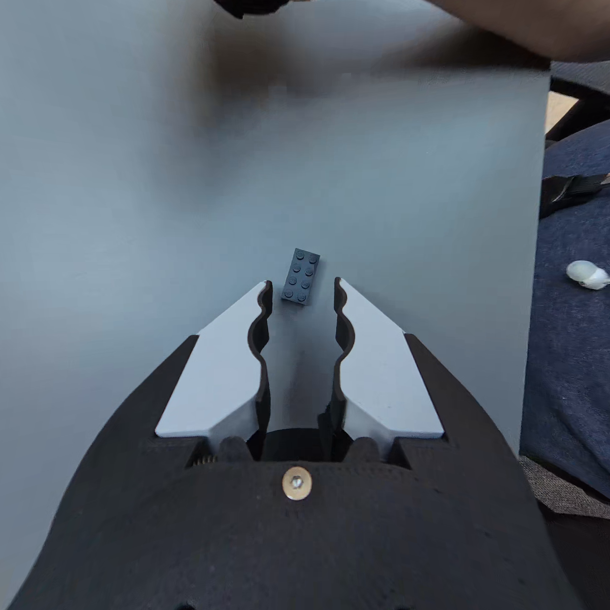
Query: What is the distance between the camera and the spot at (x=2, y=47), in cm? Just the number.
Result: 15.7
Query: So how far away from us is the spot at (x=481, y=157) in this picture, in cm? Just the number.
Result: 17.7
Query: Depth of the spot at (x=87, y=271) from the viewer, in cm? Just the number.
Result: 15.6
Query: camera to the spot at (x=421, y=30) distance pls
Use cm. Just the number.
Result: 17.8
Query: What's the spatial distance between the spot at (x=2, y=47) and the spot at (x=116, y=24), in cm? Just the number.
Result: 6.9
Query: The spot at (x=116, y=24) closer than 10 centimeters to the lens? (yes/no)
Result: No
